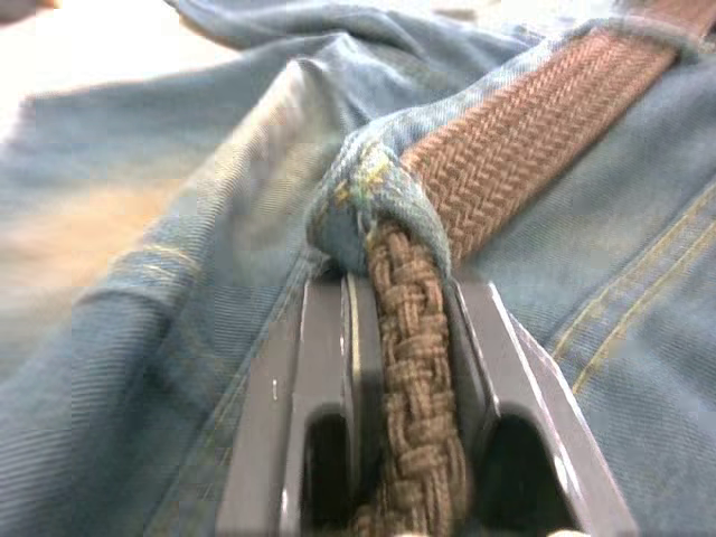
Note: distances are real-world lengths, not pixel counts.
Q: How far is the spot at pixel (384, 355) away from the spot at pixel (257, 384)? Use a full sentence.
A: The vector from the spot at pixel (384, 355) to the spot at pixel (257, 384) has a length of 19 mm.
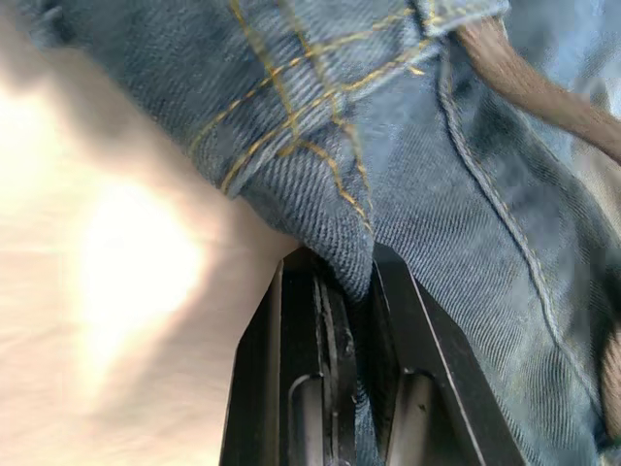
Q: How far is the spot at pixel (320, 277) away from the spot at pixel (585, 216)? Use a full sentence.
A: The vector from the spot at pixel (320, 277) to the spot at pixel (585, 216) has a length of 105 mm.
